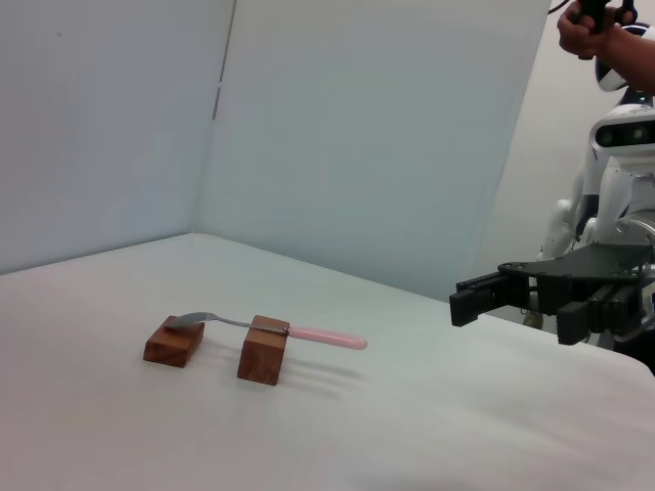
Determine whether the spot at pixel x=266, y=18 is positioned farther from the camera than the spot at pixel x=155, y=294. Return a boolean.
True
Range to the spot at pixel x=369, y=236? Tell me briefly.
Approximately 32.9 inches.
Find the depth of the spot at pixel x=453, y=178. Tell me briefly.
About 31.6 inches from the camera.
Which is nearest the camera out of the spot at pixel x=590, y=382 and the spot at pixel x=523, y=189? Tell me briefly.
Closer: the spot at pixel x=590, y=382
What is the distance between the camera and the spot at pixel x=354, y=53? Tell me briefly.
31.6 inches, roughly.
